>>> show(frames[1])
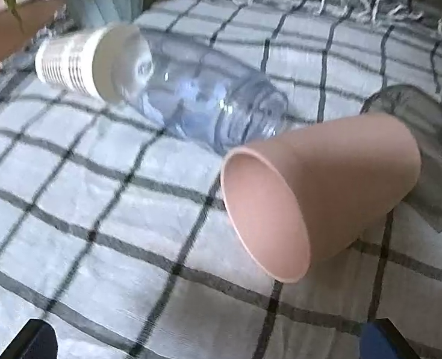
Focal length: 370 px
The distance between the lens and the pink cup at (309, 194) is 16 centimetres.
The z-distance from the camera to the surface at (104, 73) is 27 centimetres.
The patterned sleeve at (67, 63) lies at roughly 28 centimetres from the camera.
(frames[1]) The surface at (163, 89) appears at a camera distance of 24 centimetres.
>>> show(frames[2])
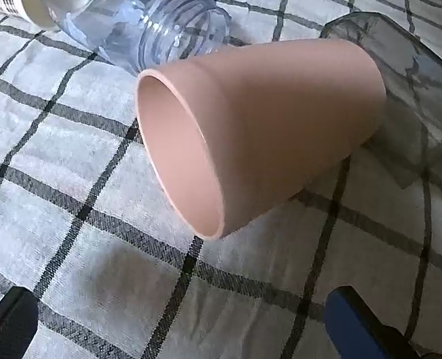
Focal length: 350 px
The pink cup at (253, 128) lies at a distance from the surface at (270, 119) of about 1 centimetre.
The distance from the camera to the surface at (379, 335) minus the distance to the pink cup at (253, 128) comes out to -4 centimetres.
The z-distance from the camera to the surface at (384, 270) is 16 centimetres.
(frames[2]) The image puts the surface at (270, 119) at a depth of 12 centimetres.
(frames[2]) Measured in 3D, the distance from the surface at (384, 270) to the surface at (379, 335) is 9 centimetres.
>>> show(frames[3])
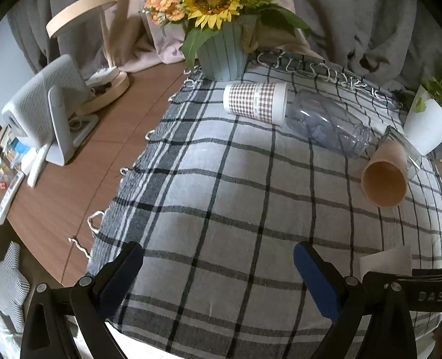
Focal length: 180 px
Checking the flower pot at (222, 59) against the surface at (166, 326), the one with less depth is the surface at (166, 326).
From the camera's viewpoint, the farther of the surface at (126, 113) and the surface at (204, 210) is the surface at (126, 113).
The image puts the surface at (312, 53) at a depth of 38 centimetres.
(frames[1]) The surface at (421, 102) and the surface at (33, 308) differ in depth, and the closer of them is the surface at (33, 308).
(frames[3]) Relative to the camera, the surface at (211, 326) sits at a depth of 13 centimetres.
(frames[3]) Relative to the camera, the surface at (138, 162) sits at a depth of 24 centimetres.
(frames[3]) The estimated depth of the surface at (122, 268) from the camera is 7 centimetres.
